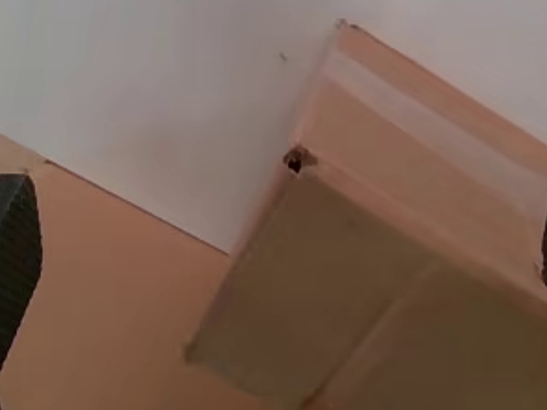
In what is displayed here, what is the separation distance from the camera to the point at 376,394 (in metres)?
0.18

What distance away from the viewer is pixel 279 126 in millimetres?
411

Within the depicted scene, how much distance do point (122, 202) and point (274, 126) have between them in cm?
9.0

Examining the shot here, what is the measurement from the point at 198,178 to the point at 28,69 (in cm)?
10.4

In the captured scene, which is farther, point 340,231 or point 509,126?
point 509,126

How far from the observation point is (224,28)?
15.47 inches

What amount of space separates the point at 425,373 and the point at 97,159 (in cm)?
27.9

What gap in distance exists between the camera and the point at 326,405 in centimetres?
18.6

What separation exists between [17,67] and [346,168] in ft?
0.92

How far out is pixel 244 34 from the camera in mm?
394

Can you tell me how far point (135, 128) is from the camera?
41.4 centimetres

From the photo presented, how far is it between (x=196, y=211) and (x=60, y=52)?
10.9 centimetres

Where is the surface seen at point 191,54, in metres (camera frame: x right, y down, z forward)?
(-0.042, -0.076, 0.399)

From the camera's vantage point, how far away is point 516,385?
0.588 ft

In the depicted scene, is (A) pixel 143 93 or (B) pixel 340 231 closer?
(B) pixel 340 231

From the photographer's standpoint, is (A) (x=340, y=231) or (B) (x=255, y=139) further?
(B) (x=255, y=139)

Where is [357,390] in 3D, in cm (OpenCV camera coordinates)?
(1.9, 4.1, 18.4)

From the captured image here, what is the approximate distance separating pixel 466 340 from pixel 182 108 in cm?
26.2

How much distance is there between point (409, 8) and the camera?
0.39 metres

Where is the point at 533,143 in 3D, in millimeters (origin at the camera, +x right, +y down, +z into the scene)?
(123, -30, 386)

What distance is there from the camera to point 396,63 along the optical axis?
369 mm
